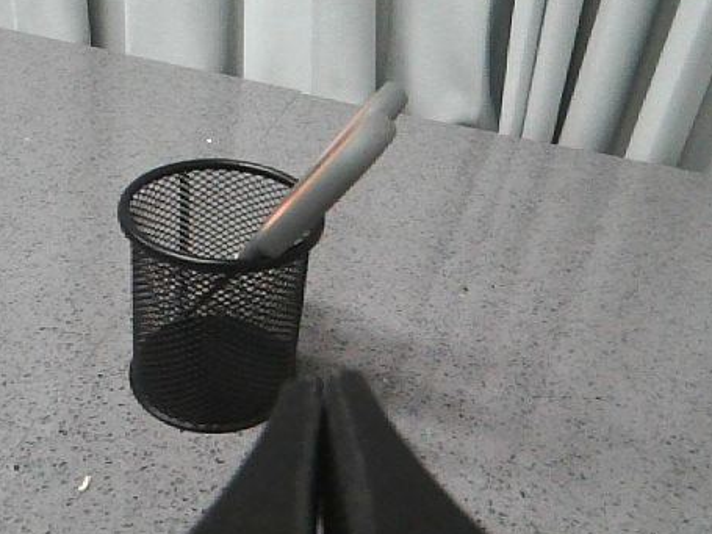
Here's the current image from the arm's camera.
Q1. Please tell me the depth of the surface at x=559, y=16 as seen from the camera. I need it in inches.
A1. 25.5 in.

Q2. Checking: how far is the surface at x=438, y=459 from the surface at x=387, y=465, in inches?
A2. 11.2 in.

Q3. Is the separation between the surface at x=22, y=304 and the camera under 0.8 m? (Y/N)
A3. Y.

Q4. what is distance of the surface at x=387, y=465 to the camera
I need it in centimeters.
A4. 8.7 cm.

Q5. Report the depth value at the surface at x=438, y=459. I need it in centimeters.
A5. 36.0 cm.

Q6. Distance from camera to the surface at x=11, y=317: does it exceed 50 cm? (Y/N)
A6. N.

